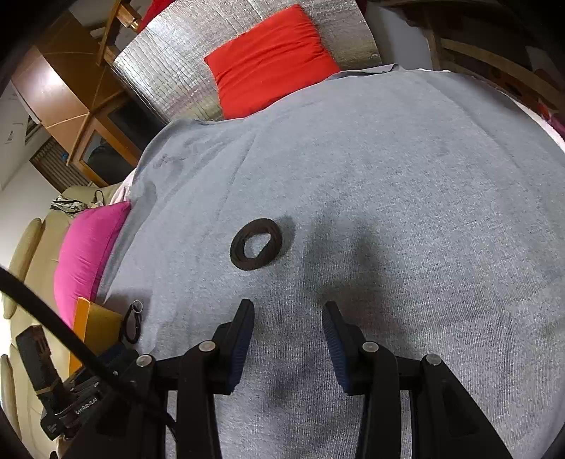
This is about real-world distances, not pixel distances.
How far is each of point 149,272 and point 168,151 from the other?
37.4cm

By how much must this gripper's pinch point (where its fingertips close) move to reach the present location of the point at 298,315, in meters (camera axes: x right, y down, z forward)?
(0.007, 0.009, 0.014)

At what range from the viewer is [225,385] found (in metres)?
0.066

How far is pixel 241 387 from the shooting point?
130mm

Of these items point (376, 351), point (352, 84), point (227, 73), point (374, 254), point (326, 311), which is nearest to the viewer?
point (376, 351)

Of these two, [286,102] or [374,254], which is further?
[286,102]

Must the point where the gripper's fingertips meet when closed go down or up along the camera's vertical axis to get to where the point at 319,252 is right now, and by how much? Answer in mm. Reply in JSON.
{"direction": "up", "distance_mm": 34}

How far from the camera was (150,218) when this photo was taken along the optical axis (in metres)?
0.413

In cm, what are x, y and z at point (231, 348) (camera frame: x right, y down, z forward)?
(-2.2, 4.1, 8.0)

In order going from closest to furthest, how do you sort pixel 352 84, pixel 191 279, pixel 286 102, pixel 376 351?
pixel 376 351, pixel 191 279, pixel 352 84, pixel 286 102

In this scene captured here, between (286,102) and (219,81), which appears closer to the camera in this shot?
(286,102)

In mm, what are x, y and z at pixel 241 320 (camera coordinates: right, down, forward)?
(-22, 35, 102)

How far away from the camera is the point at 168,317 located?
20.9 centimetres

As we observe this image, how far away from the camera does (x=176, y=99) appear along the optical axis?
70.2cm

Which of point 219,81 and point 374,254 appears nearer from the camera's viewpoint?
point 374,254

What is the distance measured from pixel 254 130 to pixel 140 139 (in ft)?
2.500

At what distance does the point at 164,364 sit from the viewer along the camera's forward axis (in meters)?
0.071

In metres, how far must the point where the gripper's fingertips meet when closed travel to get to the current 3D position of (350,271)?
0.050

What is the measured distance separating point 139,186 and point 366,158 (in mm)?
571

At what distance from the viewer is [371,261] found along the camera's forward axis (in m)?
0.140

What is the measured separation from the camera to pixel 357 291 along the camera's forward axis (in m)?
0.134

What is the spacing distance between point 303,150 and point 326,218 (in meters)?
0.121

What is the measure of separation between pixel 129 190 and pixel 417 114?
2.355 ft

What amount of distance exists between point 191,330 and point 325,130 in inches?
10.97

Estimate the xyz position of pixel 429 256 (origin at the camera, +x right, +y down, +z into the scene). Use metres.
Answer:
(0.094, 0.005, 0.121)

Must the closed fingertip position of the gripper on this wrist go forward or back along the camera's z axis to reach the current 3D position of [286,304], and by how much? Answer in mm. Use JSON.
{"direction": "forward", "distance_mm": 23}

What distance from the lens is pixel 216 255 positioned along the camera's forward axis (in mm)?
212
